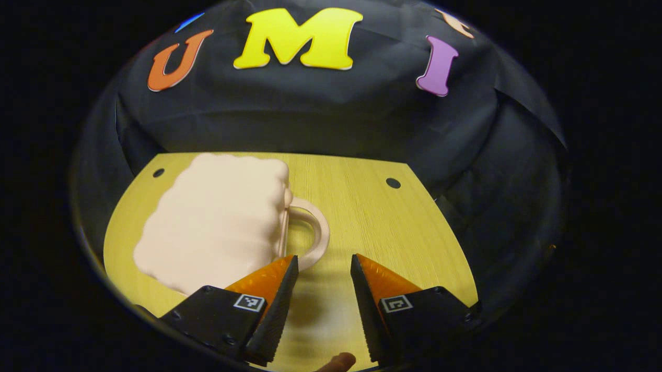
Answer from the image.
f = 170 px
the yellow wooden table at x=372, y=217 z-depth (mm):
480
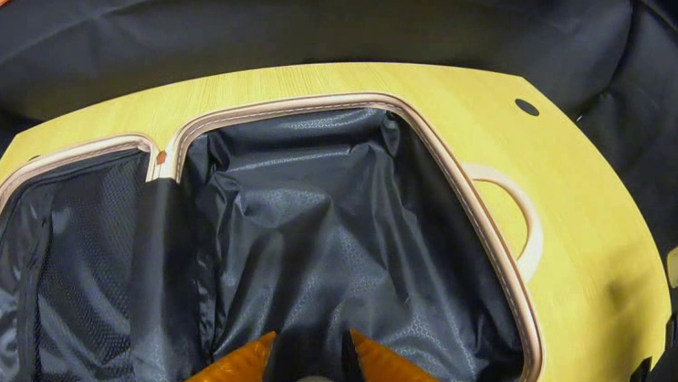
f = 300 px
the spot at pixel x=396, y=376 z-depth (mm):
88
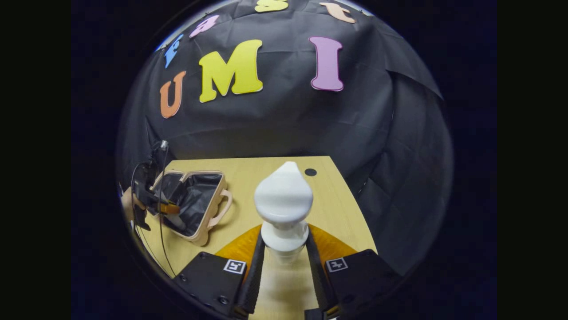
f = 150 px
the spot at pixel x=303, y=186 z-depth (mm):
89
